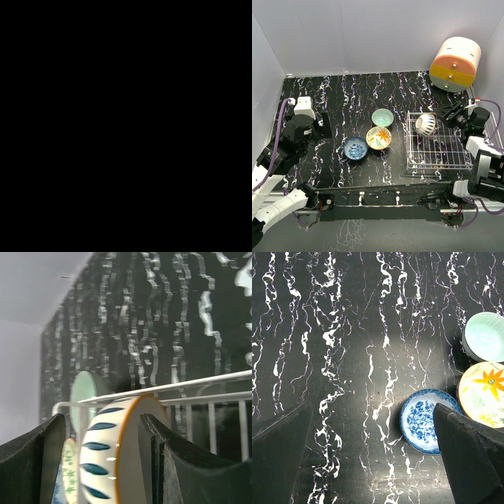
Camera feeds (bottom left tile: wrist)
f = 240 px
- Estimate depth: the bowl at 109,473.
a. 6.3 centimeters
b. 4.0 centimeters
c. 10.0 centimeters
d. 15.9 centimeters
- d
- Give me the side offset to the bowl at 109,473, measured from the fingertips.
- Right: 0.4 centimeters.
